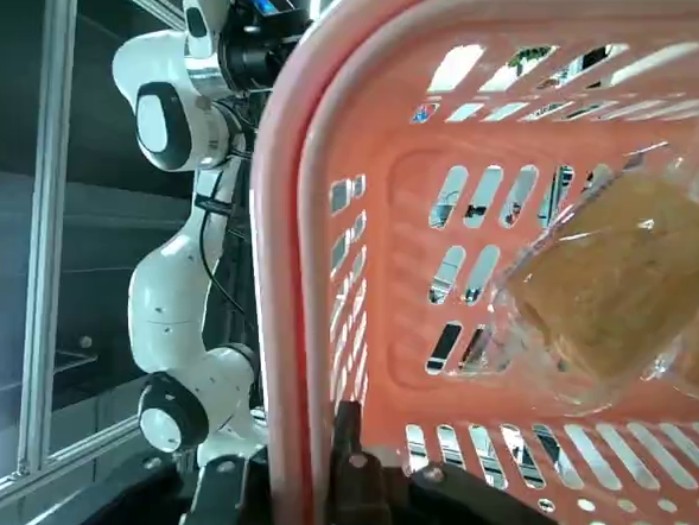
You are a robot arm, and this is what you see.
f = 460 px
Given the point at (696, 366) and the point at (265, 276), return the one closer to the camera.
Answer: the point at (265, 276)
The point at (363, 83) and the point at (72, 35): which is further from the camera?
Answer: the point at (72, 35)
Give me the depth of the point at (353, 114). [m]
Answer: 0.091 metres
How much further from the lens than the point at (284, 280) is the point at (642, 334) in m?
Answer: 0.157 metres
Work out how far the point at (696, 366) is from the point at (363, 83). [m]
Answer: 0.267 metres
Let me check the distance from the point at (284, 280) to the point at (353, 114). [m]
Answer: 0.036 metres
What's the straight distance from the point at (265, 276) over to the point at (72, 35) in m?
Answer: 1.159 metres
